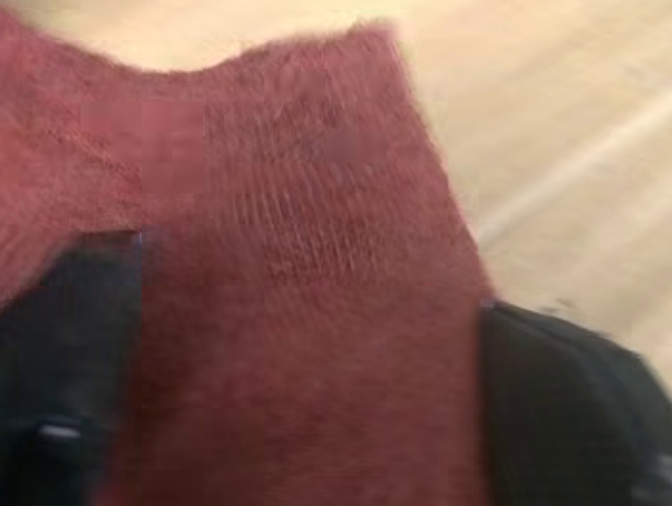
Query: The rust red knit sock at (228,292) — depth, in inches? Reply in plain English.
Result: The distance between the lens and the rust red knit sock at (228,292) is 4.2 inches.
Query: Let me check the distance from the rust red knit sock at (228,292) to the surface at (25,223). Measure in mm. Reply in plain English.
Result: The segment joining the rust red knit sock at (228,292) and the surface at (25,223) has a length of 31 millimeters.
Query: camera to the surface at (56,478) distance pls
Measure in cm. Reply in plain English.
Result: The camera is separated from the surface at (56,478) by 6.4 centimeters.
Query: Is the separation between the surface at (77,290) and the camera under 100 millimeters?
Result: Yes
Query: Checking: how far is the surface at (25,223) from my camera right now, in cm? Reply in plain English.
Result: In camera coordinates, the surface at (25,223) has a depth of 10.5 centimeters.
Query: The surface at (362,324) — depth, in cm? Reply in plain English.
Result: The surface at (362,324) sits 10.5 centimeters from the camera.
